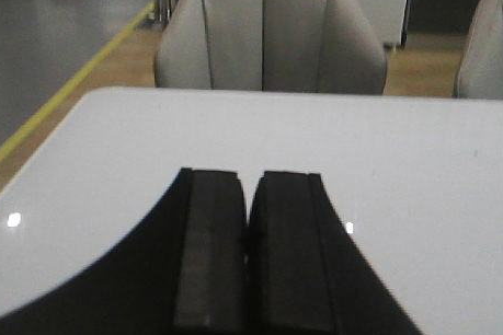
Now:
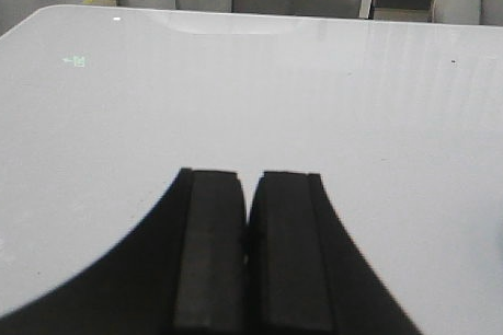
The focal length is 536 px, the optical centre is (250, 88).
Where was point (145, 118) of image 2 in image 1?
hidden
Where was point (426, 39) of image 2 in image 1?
[450, 122]
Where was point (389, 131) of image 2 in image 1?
[411, 246]
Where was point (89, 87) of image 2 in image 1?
[132, 194]
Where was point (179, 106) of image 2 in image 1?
hidden
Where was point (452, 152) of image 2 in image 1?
[470, 273]
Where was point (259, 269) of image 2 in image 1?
on the gripper
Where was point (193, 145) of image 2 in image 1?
hidden
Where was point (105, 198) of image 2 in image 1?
hidden
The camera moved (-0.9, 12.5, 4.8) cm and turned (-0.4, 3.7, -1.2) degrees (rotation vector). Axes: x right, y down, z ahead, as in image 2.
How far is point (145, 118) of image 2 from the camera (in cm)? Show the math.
In image 1: hidden, so can't triangulate
Estimated depth ~ 54.3 cm
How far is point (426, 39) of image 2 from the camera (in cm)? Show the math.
In image 1: (450, 122)
Lens distortion: small
With the camera's turn undone = (450, 122) rotated by (0.4, -3.7, 1.2) degrees = (411, 121)
Shift in y = 121 - 39 = 82 px
Pixels from centre = 121 - 88 = 33 px
Depth = (focal length * move down - pixels from centre * move ahead) / shift = (536 * 12.5 - 33 * 4.8) / 82 = (6700 - 158.4) / 82 = 6541.6 / 82 = 79.8 cm
